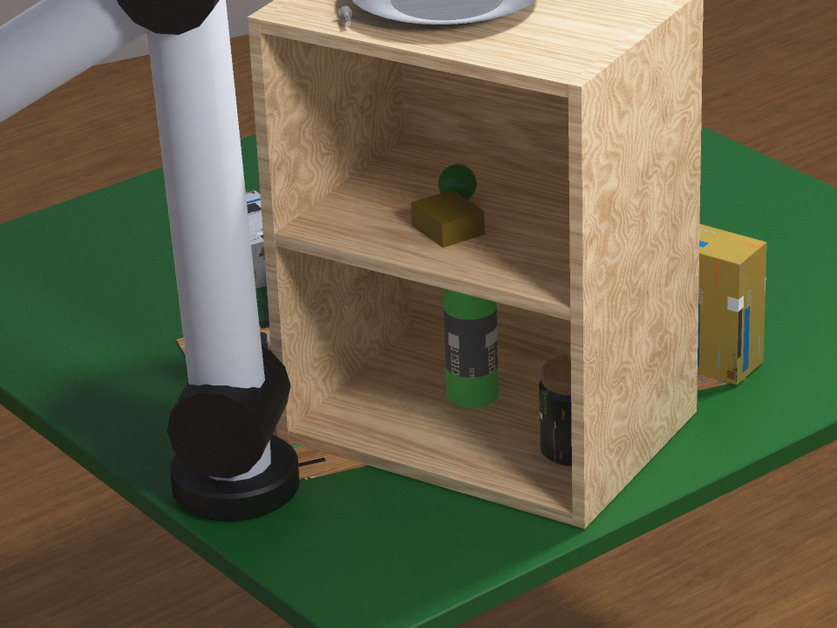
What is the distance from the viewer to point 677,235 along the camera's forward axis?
2978 millimetres

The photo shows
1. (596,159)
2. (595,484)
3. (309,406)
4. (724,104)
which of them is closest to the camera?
(596,159)

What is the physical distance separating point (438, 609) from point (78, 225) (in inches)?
39.47

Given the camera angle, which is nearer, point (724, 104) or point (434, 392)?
point (434, 392)

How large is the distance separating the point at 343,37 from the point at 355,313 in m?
0.460

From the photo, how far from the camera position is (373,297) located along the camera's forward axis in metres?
3.209

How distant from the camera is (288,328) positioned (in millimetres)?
3055

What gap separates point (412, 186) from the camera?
3073 millimetres

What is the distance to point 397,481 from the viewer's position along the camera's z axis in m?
3.037

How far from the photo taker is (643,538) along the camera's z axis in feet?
14.806

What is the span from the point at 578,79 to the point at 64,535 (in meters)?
2.108

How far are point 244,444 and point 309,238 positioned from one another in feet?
0.766

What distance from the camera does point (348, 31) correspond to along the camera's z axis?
9.273 ft

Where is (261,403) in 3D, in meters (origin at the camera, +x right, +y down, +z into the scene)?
(-0.167, 0.095, 2.938)

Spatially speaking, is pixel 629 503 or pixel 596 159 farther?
pixel 629 503

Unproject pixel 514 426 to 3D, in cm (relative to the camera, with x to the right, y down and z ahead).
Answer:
(10.8, 12.6, 309.8)

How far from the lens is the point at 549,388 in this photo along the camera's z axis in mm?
2982

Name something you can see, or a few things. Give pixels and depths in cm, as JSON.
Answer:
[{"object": "bolt", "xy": [345, 15], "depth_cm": 283.9}, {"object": "ball", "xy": [458, 180], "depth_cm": 300.5}]
